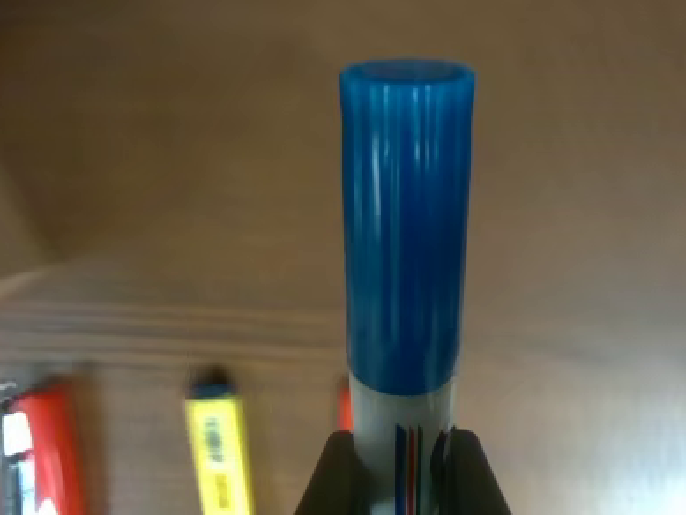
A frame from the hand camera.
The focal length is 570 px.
More than 50 cm between the camera and pixel 307,323?
A) No B) Yes
-> A)
For the log: distance between pixel 307,323 and pixel 37,313?
A) 21.7 cm B) 15.5 cm C) 11.0 cm
-> B)
From the camera, how far is pixel 161,420?
A) 23.0 cm B) 33.3 cm
-> B)
How far does pixel 159,313 lie from the point of view of this shot?
A) 32.4 cm B) 16.4 cm C) 8.3 cm D) 4.2 cm
-> A)
Pixel 37,313 and pixel 574,434: which of them is farther from the lens?
A) pixel 37,313 B) pixel 574,434
-> A)
